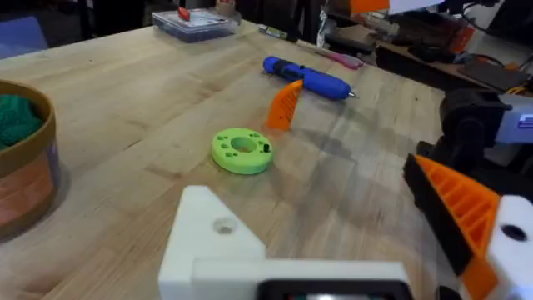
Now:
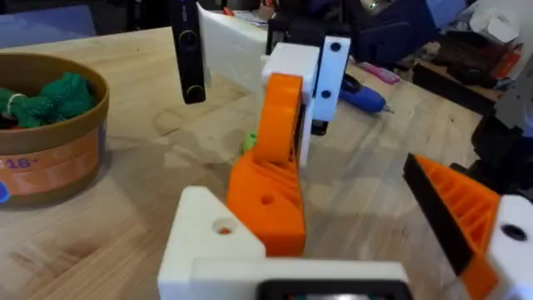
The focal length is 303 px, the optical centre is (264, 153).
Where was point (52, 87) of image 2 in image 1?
out of view
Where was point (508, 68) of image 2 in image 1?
[464, 42]
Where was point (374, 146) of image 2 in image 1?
[344, 132]
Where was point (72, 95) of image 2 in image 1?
[12, 119]
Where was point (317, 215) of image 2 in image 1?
[293, 211]
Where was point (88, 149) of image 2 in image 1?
[38, 176]
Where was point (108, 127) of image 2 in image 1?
[60, 148]
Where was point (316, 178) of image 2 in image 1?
[288, 174]
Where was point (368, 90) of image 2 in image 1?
[332, 78]
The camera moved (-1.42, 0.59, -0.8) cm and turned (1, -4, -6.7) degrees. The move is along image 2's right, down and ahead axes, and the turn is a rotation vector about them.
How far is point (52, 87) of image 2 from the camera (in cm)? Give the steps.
Match in image 1: out of view, so can't triangulate
Depth ≈ 28.0 cm
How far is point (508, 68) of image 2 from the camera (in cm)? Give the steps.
Match in image 1: (464, 42)
Lens distortion: small
Without the rotation = (464, 42) rotated by (-1, 4, 6.7) degrees = (507, 69)
Shift in x = 507 − 508 = -1 px, too small to triangulate
Depth ≈ 160.0 cm
